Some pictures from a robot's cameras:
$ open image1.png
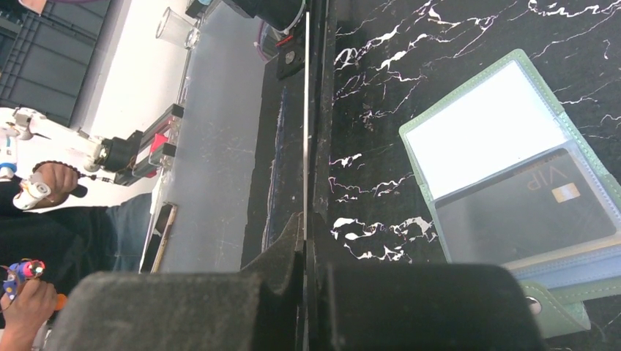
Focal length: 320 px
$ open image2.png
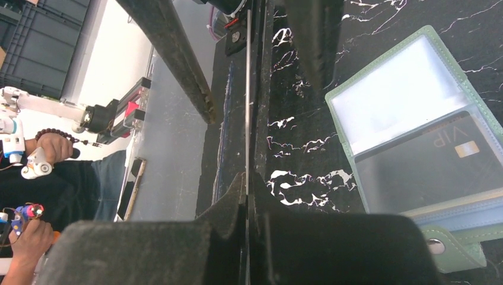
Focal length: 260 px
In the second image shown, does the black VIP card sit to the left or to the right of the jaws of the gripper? Right.
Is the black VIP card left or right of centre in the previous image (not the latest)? Right.
